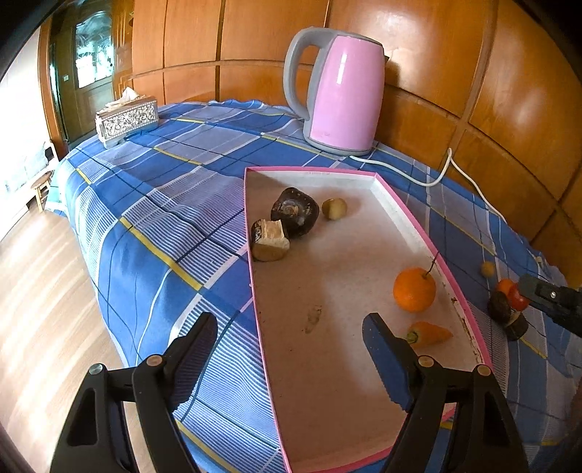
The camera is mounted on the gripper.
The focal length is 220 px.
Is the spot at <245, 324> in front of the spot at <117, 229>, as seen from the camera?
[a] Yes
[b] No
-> [a]
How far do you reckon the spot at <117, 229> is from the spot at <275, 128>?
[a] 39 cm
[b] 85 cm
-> [a]
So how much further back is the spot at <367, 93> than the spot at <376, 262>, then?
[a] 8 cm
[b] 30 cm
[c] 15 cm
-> [a]
